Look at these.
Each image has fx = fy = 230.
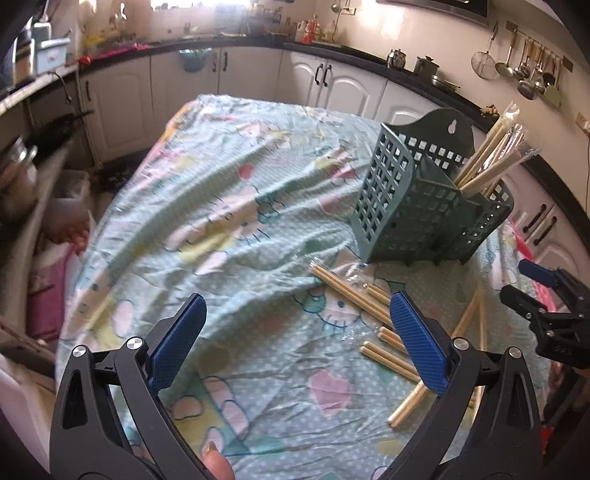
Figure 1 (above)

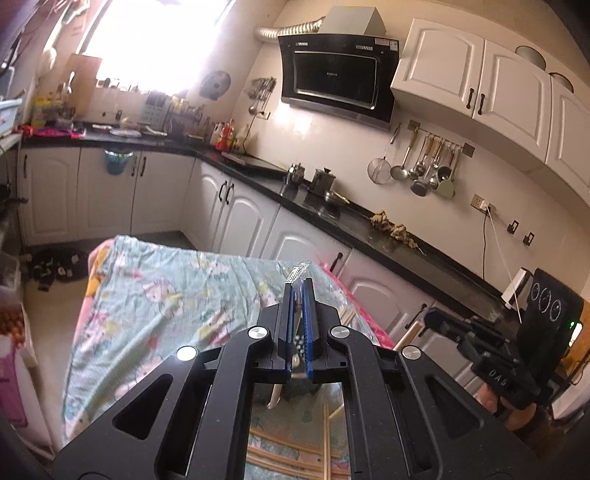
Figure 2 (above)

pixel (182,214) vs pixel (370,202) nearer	pixel (370,202)
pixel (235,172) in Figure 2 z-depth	118 cm
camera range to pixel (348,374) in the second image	6 cm
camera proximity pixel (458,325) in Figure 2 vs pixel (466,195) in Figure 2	pixel (458,325) in Figure 2
